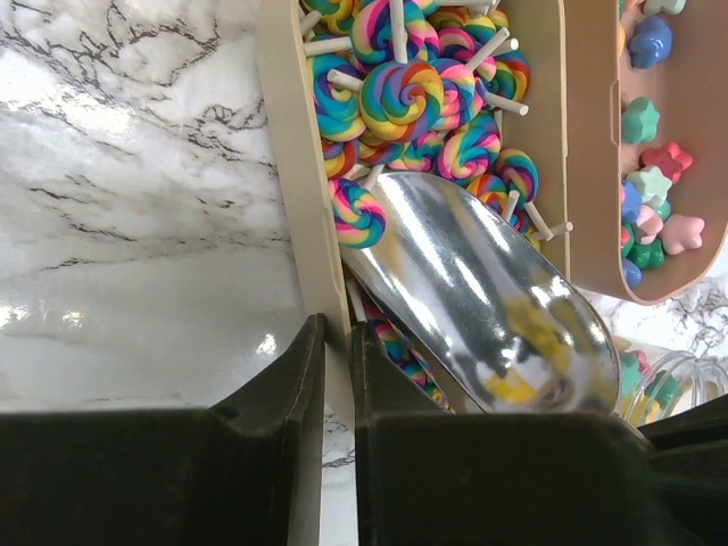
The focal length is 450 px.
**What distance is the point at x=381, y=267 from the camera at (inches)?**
5.4 in

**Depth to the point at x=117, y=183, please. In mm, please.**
136 mm

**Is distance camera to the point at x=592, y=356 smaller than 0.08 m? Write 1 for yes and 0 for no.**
0

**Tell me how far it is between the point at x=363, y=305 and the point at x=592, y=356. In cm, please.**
7.5 cm

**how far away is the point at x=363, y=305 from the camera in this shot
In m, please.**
0.150 m

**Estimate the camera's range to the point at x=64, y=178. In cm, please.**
12.9 cm

